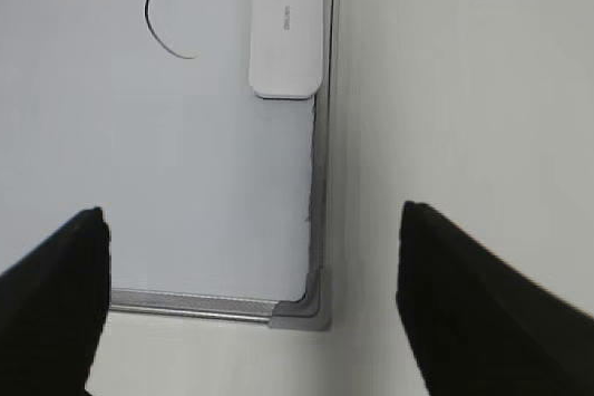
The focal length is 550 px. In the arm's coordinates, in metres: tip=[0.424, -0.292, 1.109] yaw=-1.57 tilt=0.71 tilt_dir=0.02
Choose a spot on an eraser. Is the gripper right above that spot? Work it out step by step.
Eraser: pixel (285, 28)
Where the gripper would land: (252, 274)
Gap right in the picture ≈ 0.032 m
Gap up in the picture ≈ 0.210 m
Picture right, in the arm's axes = (cos(yaw), sin(yaw)) = (cos(-1.57), sin(-1.57)) = (0.001, -1.000)
Picture up, in the arm's axes = (-sin(yaw), cos(yaw)) = (1.000, 0.001)
Move = gap right * picture right + gap up * picture up = 0.032 * (0.001, -1.000) + 0.210 * (1.000, 0.001) = (0.210, -0.032) m
New position = tip + move = (0.424, -0.292) + (0.210, -0.032) = (0.634, -0.324) m
Length of the move = sqrt(0.210^2 + (-0.032)^2) = 0.212 m
Lined up (within 0.02 m)? 0.212 >= 0.02, so no
